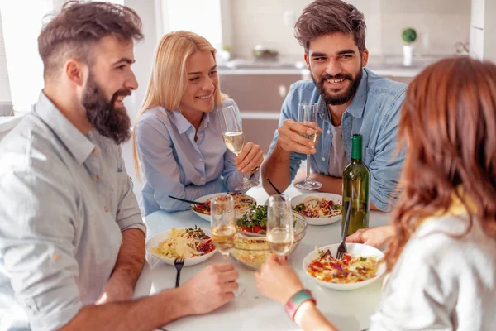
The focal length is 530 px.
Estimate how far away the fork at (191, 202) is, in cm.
203.5
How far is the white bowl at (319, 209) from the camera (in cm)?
207.8
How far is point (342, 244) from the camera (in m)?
1.618
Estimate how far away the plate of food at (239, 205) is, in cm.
206.6
